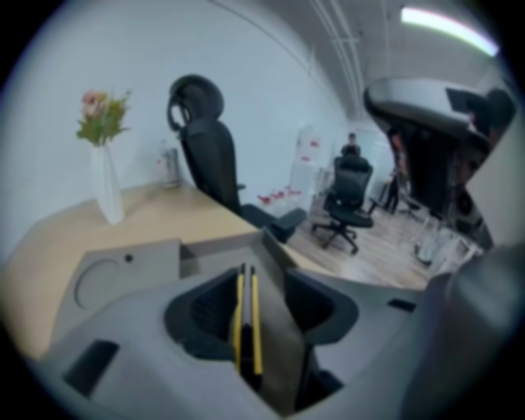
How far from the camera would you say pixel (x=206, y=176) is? Around 485 millimeters.
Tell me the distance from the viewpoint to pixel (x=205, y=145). 314 millimeters.
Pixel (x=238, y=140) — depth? 875 millimeters.
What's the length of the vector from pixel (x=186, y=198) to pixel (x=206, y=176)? ~127 millimeters
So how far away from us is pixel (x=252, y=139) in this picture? Somewhere near 964 millimeters.
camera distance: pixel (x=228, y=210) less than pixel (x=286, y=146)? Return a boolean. true
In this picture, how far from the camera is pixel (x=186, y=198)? 412 millimeters, roughly.
